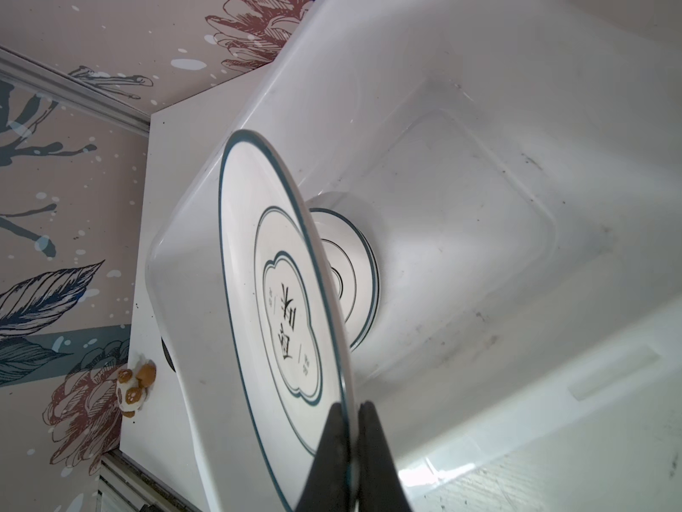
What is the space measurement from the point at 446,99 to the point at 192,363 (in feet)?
1.275

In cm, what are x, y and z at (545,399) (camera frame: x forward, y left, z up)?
(13.9, -10.2, -6.6)

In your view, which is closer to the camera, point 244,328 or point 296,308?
point 296,308

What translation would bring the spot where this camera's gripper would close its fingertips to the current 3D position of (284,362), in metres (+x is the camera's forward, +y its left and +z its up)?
(0.066, 0.034, -0.006)

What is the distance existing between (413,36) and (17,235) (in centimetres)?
75.8

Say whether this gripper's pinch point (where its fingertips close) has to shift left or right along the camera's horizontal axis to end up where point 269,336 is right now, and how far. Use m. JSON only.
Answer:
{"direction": "left", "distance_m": 0.045}

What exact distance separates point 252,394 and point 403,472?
4.19 inches

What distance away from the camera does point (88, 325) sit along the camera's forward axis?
0.656 meters

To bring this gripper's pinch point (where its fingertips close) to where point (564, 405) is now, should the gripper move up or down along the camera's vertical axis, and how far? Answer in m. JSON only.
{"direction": "down", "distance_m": 0.019}

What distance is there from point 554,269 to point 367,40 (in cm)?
26.4

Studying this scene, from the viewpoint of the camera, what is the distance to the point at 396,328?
32.8cm

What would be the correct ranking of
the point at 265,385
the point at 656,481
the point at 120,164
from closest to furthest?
1. the point at 265,385
2. the point at 656,481
3. the point at 120,164

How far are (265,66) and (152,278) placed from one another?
365 mm

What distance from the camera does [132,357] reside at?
647 mm

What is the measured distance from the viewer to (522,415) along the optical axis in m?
0.144

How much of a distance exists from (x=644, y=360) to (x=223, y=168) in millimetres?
223

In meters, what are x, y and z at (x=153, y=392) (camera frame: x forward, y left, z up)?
(0.594, 0.375, -0.255)

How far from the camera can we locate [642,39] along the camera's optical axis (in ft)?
0.419

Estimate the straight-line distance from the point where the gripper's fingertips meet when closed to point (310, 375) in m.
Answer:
0.041

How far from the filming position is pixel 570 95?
175 millimetres

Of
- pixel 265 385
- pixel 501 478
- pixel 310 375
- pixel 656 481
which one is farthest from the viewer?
pixel 501 478

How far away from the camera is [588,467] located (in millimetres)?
236

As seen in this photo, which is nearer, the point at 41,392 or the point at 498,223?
the point at 498,223

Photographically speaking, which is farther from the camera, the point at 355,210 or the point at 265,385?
the point at 355,210

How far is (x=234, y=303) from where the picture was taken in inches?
8.06

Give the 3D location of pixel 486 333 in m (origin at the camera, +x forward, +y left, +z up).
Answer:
(0.278, -0.144, -0.071)

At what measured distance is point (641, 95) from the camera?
0.439 ft
